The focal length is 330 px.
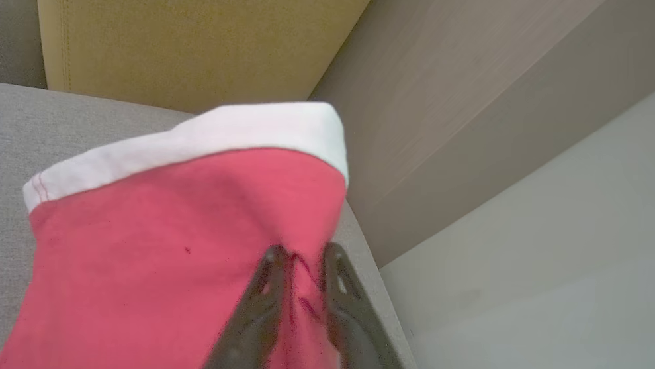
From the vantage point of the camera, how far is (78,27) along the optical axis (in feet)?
0.941

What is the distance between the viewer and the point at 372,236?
41.6 centimetres

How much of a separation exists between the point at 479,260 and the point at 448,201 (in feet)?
0.254

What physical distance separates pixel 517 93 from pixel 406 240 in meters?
0.200

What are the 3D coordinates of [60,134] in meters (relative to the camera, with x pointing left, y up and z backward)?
(0.189, 0.036, -0.218)

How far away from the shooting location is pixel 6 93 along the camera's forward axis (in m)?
0.219

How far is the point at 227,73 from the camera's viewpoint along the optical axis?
0.360m

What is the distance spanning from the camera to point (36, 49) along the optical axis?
34.8 cm

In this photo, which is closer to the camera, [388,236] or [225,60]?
[225,60]

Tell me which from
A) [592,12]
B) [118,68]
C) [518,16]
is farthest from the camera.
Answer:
[118,68]

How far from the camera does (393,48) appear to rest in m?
0.388

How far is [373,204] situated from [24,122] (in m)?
0.327

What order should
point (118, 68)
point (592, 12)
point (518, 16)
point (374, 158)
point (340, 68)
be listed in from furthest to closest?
point (340, 68) > point (374, 158) > point (118, 68) > point (518, 16) > point (592, 12)

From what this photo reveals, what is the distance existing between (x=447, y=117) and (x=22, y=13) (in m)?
0.454

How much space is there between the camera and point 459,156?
12.91 inches

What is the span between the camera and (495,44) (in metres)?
0.302

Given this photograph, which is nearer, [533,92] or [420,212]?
[533,92]

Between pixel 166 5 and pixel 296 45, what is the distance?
0.131 metres

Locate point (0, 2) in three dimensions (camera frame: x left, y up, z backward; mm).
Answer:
(332, 188, -314)

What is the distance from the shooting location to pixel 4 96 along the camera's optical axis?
0.708 feet

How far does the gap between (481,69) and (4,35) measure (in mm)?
472

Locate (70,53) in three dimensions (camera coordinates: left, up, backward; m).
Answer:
(0.243, 0.125, -0.301)

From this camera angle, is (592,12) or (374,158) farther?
(374,158)
